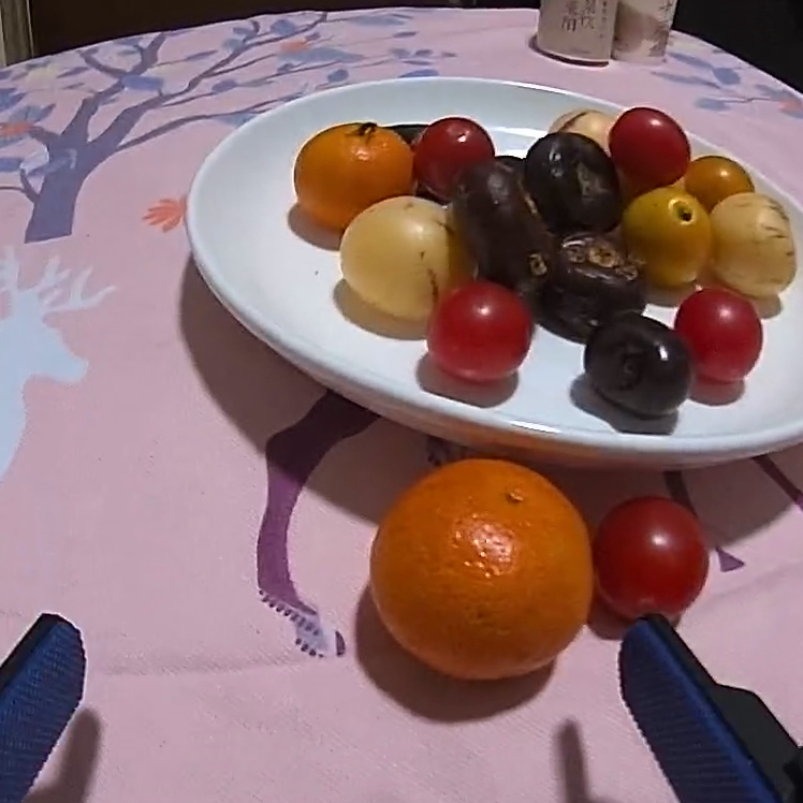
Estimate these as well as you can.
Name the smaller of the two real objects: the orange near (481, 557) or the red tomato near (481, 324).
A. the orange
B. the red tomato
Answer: B
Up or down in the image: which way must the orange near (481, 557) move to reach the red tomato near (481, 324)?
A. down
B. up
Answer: B
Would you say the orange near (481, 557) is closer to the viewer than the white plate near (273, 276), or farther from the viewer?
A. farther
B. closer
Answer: B
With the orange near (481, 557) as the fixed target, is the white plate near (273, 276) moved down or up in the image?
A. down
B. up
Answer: A
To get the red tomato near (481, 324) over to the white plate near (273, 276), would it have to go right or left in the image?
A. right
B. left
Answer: B
